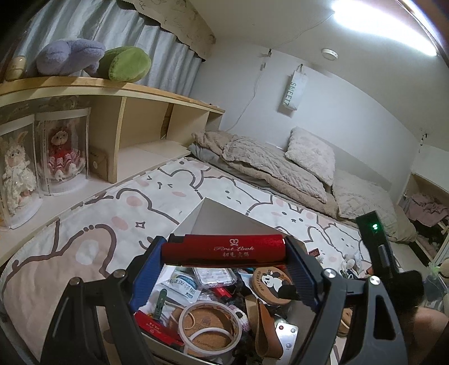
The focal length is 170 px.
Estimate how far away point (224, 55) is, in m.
1.070
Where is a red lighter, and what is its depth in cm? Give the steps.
Pixel: (190, 250)
Endpoints: (223, 235), (223, 267)
Span in the image = 267 - 235 = 32 px
Actual span ≈ 2.1 cm
Depth = focal length · actual span / span in the image = 170 · 2.1 / 32 = 11.2 cm
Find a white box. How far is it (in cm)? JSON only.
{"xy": [211, 217], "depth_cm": 39.2}
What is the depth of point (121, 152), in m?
0.647
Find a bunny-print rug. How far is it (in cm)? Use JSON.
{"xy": [97, 238], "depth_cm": 27.7}
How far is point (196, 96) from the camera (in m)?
1.256
